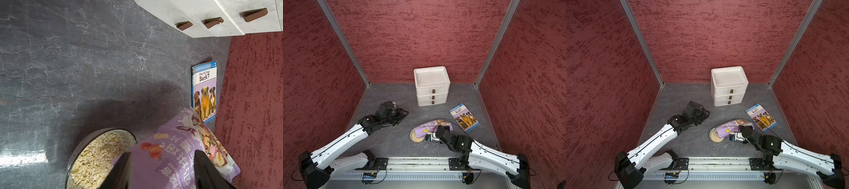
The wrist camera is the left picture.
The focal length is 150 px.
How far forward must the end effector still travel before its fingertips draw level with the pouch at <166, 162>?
Estimated 74 mm.

